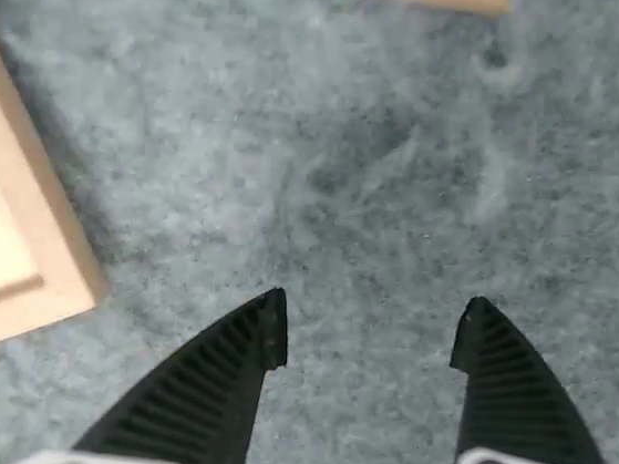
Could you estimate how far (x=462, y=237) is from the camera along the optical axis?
0.435 ft

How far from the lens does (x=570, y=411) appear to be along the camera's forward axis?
8.7 centimetres

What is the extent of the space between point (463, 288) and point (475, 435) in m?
0.058

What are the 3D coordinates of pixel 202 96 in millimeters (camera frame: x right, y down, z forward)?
(-27, -34, 124)

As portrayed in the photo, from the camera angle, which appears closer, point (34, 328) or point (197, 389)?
point (197, 389)

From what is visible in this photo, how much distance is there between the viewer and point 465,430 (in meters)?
0.085

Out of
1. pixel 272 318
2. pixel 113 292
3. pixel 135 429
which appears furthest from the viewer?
pixel 113 292

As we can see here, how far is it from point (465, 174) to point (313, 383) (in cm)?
7.1

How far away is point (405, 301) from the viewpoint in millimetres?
137

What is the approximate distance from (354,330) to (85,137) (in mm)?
87

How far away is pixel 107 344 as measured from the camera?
0.142 metres

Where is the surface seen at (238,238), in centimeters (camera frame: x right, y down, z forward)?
(-1.9, 0.2, 13.4)

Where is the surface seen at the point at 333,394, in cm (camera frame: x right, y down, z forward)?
(0.7, 4.6, 14.5)

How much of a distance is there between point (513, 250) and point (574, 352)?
36 mm

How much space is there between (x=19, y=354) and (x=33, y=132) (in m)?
0.064

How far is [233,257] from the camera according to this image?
5.31 inches

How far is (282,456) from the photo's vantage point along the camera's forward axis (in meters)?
0.150

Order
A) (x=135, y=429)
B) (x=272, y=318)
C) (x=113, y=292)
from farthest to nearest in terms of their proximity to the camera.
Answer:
(x=113, y=292) → (x=272, y=318) → (x=135, y=429)

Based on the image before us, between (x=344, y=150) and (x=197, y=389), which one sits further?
(x=344, y=150)

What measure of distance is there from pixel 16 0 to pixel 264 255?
8.6cm

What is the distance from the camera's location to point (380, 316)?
13.8 centimetres

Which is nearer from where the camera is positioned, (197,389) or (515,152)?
(197,389)

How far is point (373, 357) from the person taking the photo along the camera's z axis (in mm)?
142
